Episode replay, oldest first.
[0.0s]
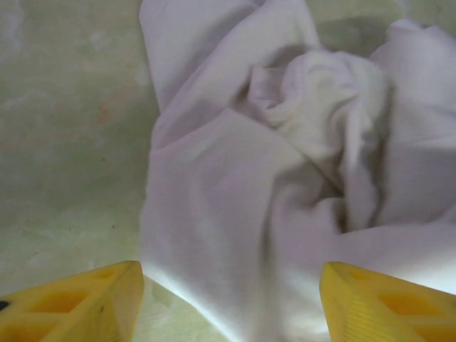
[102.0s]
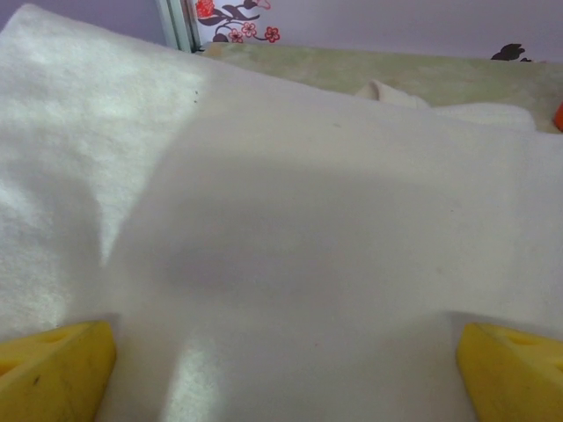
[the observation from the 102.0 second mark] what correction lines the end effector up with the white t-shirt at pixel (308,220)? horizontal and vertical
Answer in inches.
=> 0.3 in to the right, 0.5 in up
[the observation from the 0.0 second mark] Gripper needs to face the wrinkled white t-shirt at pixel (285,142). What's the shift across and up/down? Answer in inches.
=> 1.2 in to the right, 0.3 in up
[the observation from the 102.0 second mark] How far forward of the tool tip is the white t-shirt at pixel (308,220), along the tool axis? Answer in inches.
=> roughly 1.3 in
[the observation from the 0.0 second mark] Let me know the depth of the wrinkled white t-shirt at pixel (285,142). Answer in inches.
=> roughly 6.3 in
